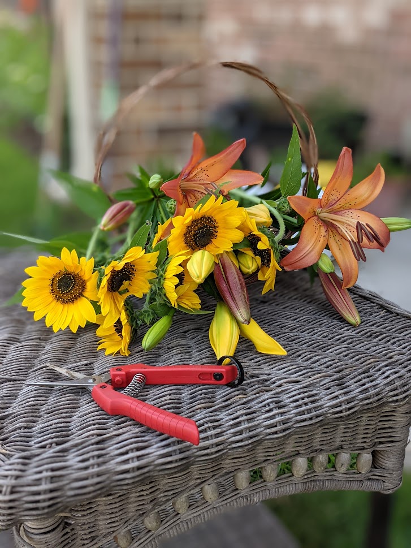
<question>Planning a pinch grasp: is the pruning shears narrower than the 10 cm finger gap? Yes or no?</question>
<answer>Yes</answer>
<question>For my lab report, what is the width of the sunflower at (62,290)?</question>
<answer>Approximately 7.7 cm.</answer>
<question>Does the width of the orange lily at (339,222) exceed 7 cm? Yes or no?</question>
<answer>Yes</answer>
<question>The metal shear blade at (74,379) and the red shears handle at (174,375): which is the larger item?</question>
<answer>The red shears handle wins.</answer>
